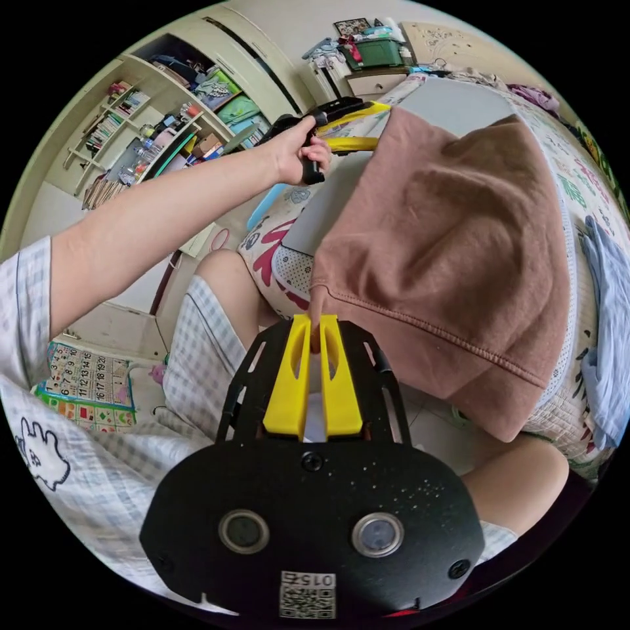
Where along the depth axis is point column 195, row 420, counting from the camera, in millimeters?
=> about 213 millimeters
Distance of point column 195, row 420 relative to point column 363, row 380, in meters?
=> about 0.269 meters
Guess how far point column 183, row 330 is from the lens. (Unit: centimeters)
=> about 25.8 centimeters
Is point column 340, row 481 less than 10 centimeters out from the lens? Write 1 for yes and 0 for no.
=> 1
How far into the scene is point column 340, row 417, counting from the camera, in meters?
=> about 0.062 meters
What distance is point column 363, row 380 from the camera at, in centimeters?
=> about 7.4 centimeters
